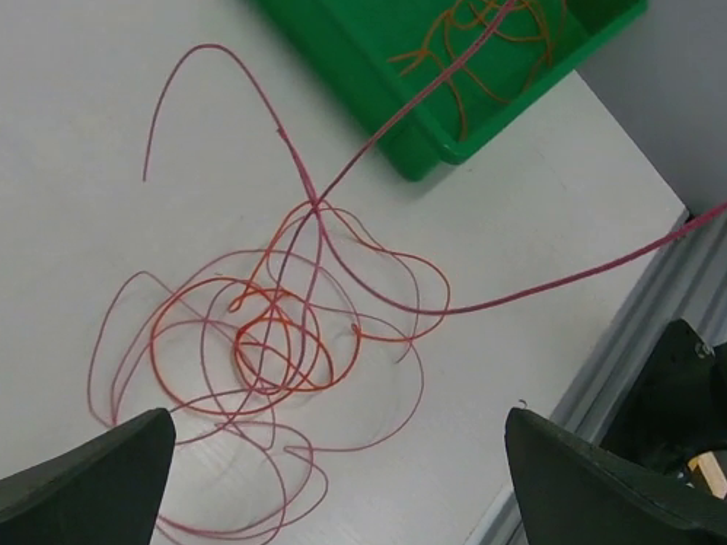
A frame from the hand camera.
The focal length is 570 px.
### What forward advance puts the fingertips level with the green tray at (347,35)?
Roughly 334 millimeters ahead of the tips.

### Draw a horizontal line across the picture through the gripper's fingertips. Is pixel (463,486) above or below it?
In the picture, pixel (463,486) is below the gripper's fingertips.

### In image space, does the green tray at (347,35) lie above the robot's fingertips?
Yes.

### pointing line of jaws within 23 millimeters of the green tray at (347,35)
no

